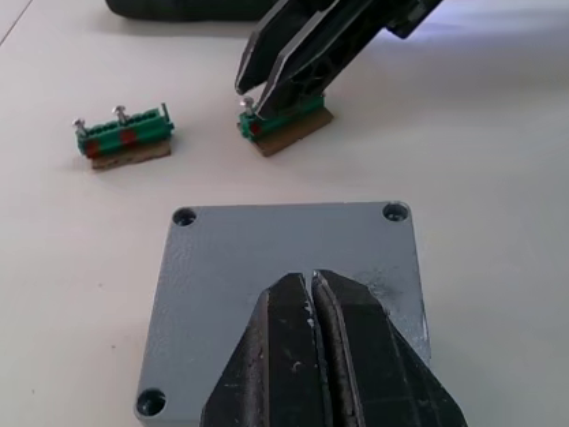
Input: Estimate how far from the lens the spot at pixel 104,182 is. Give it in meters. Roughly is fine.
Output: 0.26 m
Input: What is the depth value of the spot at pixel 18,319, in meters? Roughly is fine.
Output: 0.22 m
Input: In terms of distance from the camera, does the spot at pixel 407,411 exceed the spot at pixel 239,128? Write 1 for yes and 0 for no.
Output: 0
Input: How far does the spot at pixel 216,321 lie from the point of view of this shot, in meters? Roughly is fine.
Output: 0.14 m
